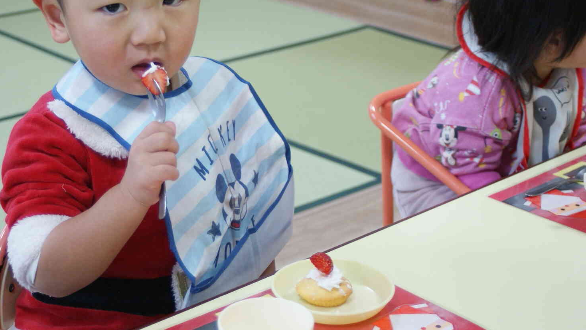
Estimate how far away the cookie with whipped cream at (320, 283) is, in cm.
76.9
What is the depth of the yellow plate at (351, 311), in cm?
78.1
